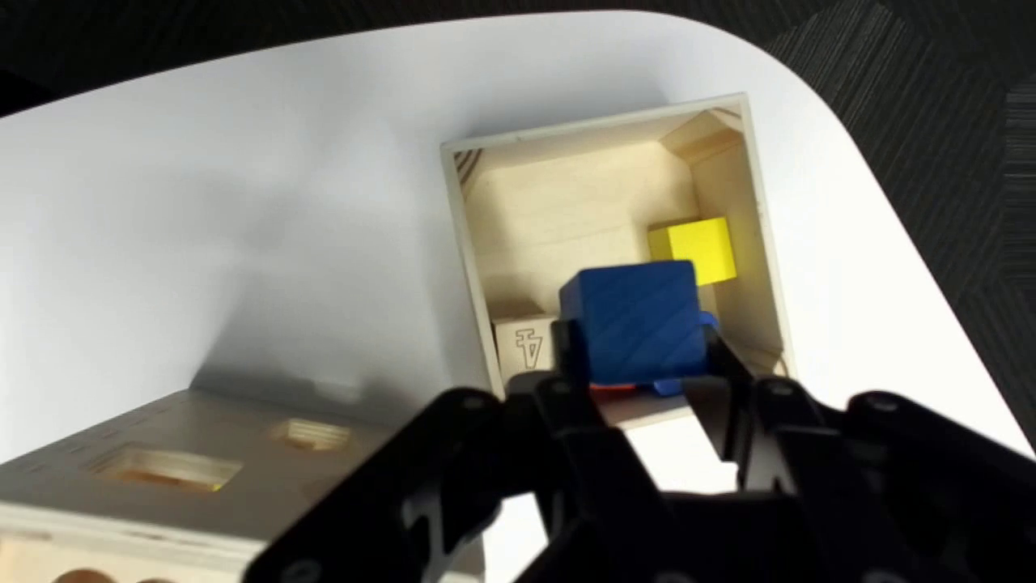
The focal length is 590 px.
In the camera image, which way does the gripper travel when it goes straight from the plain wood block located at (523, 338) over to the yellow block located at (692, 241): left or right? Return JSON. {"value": "right"}
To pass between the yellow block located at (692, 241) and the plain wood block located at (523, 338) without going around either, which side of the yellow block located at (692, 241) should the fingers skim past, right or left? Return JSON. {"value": "left"}
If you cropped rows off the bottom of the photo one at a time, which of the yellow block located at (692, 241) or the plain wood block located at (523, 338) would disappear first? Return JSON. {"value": "the plain wood block"}
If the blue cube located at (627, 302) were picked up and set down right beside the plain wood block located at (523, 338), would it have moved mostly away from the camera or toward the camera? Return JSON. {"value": "away from the camera"}
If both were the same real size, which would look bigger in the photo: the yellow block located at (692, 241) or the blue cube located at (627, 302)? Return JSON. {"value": "the blue cube"}
